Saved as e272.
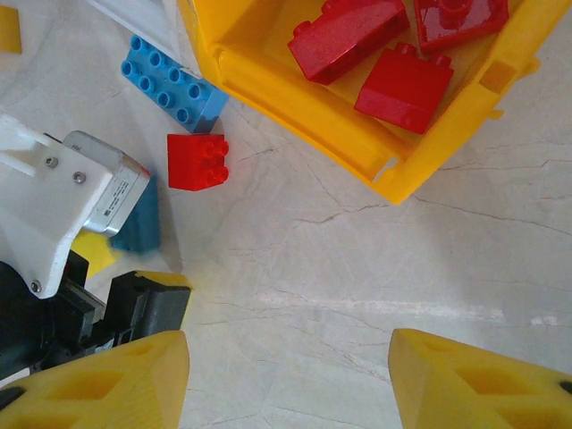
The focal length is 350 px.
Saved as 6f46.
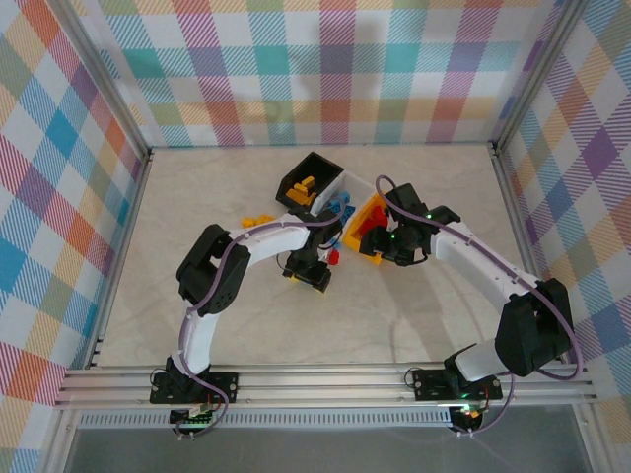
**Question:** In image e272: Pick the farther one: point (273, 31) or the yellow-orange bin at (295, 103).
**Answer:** Point (273, 31), by depth.

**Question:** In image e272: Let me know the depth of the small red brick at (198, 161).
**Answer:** That's 19.9 centimetres.

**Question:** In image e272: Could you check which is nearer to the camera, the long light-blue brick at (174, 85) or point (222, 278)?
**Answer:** The long light-blue brick at (174, 85) is in front.

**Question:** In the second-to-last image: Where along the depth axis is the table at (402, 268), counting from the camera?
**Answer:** Roughly 19.6 centimetres.

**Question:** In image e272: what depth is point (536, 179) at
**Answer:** 16.2 centimetres from the camera.

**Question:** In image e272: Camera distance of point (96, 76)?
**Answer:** I'd estimate 25.1 centimetres.

